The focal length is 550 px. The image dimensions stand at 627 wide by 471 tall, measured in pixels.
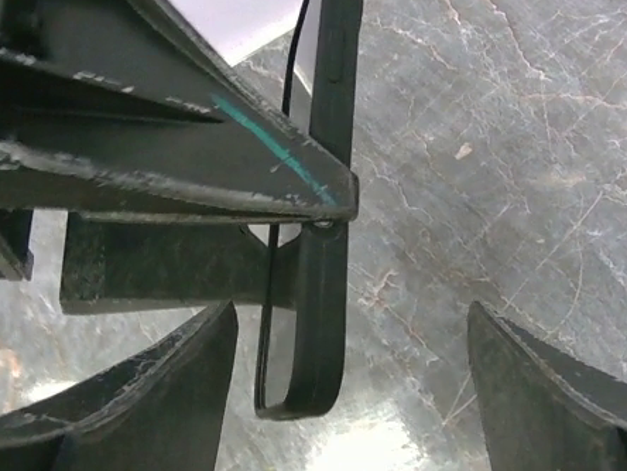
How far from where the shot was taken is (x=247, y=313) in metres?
0.307

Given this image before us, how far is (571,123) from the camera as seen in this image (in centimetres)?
26.5

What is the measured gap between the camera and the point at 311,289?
13.2 centimetres

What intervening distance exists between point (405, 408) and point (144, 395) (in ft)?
0.596

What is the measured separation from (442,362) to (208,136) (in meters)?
0.165

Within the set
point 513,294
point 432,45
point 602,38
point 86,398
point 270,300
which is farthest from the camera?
point 432,45

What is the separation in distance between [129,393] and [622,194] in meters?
0.232

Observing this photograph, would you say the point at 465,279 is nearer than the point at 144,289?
No

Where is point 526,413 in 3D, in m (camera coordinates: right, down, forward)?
(0.038, 0.031, 0.094)

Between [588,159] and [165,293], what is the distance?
7.88 inches

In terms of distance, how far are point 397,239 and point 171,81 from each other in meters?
0.172

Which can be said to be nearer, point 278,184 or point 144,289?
point 278,184

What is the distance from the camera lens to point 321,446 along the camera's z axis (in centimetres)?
26.0

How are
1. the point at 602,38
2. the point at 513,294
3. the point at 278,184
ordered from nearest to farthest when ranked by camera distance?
the point at 278,184 → the point at 513,294 → the point at 602,38

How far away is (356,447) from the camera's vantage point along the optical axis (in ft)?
0.826

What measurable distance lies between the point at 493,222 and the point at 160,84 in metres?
0.182

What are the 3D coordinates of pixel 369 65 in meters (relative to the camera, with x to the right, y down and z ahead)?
(0.035, -0.104, 0.338)

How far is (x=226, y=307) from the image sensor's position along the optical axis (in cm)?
14.4

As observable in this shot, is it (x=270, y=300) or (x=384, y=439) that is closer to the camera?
(x=270, y=300)

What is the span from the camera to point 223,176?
12.9 centimetres

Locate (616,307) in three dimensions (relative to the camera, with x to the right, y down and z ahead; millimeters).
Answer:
(129, 31, 224)

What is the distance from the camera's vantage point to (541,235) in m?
0.251

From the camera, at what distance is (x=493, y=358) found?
4.60 inches
